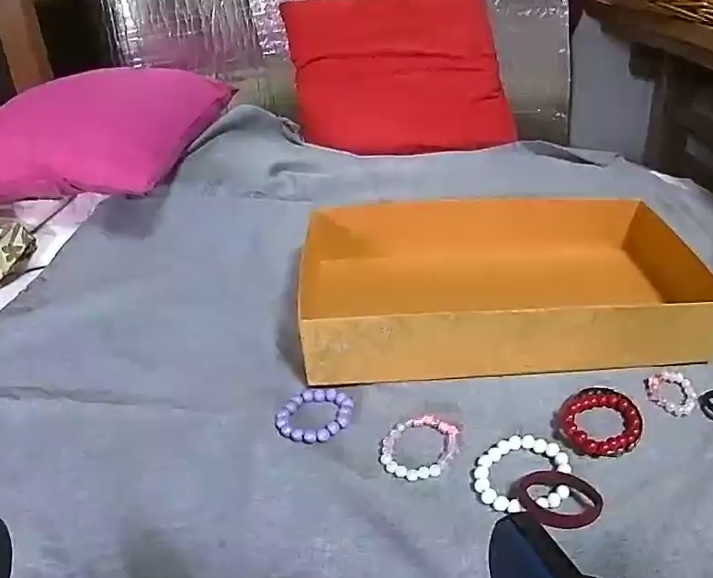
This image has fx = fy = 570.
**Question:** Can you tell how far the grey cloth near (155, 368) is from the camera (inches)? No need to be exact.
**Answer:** It's 18 in away.

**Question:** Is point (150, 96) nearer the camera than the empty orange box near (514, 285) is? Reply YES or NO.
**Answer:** NO

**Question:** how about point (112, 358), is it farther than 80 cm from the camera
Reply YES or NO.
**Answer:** NO

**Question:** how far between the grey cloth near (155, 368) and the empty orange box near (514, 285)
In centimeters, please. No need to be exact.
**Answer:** Straight line: 34 cm.

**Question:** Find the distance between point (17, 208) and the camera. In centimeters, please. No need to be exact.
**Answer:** Roughly 72 cm.

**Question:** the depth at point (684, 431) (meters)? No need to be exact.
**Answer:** It's 0.36 m away.

